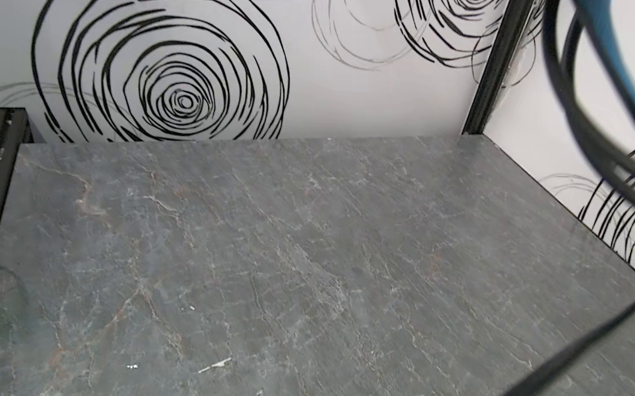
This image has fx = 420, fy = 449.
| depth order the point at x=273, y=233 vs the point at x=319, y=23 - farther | The point at x=319, y=23. |
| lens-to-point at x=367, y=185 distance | 581 mm. |
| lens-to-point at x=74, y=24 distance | 550 mm. |
